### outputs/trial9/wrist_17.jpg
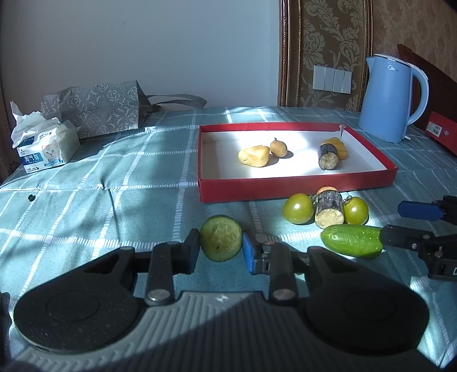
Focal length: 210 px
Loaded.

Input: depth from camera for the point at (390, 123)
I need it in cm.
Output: 42 cm
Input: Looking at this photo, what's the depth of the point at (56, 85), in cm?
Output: 61 cm
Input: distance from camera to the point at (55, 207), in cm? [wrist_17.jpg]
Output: 25 cm
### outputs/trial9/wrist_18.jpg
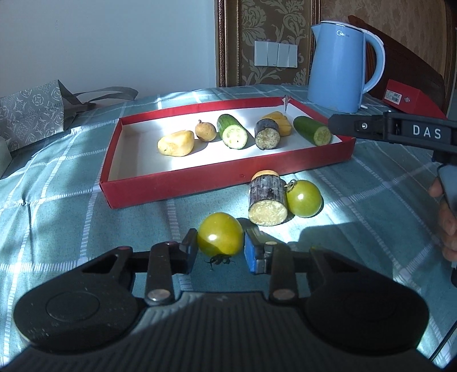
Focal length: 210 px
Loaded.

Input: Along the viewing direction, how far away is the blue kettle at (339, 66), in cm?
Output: 40 cm
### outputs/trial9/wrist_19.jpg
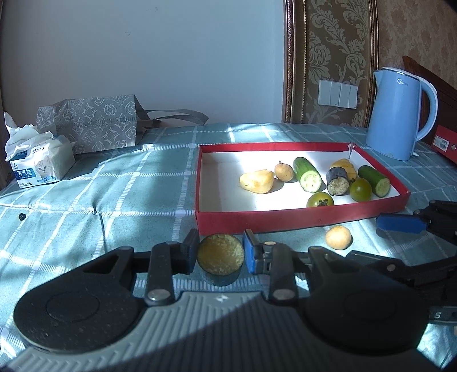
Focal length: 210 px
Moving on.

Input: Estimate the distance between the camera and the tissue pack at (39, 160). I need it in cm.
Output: 30 cm
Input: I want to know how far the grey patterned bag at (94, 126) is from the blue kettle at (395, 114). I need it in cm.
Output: 73 cm
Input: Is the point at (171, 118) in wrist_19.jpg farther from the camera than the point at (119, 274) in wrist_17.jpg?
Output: yes
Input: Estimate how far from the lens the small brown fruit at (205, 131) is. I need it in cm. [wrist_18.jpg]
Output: 28 cm
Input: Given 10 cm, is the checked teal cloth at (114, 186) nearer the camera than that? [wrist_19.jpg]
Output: no
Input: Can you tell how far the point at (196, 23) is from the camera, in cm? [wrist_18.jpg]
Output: 55 cm
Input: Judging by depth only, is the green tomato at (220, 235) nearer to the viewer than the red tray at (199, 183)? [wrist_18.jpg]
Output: yes
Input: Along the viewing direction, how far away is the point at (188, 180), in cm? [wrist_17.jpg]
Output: 30 cm
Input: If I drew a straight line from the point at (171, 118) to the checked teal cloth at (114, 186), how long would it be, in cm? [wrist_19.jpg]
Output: 30 cm
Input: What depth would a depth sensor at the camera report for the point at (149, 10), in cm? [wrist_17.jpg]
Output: 53 cm
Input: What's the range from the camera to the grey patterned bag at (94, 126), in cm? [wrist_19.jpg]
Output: 42 cm
